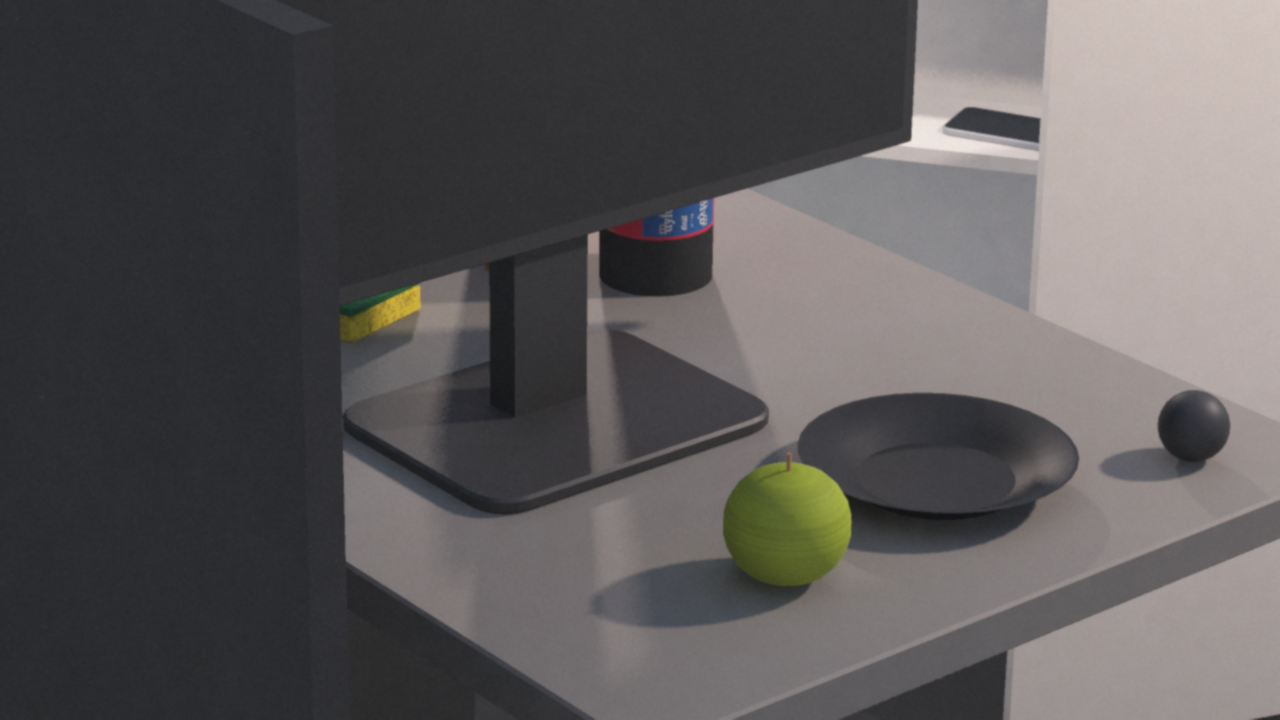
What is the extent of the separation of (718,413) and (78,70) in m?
0.602

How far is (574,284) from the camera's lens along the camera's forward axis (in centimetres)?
209.0

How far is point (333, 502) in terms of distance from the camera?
1557mm

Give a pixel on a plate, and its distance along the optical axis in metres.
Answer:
[939, 454], 2.069 metres

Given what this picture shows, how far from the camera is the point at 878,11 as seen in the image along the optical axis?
85.27 inches

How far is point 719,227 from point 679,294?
0.409 ft

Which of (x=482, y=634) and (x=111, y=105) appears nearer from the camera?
(x=111, y=105)

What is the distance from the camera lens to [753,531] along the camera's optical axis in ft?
6.196

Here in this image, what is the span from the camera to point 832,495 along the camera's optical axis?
189.8 centimetres

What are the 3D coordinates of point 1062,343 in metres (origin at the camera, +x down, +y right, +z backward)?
(-0.011, 0.270, -2.232)

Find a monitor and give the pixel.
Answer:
[562, 163]

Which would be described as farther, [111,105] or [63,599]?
[63,599]

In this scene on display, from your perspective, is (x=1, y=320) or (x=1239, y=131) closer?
(x=1, y=320)

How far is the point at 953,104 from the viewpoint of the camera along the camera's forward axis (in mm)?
3715

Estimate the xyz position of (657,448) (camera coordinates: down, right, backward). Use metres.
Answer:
(0.052, 0.010, -2.058)

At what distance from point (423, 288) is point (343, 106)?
0.392 m

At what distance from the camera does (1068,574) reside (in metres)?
1.938

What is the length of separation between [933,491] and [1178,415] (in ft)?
0.511

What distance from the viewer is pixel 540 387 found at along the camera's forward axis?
6.888 feet
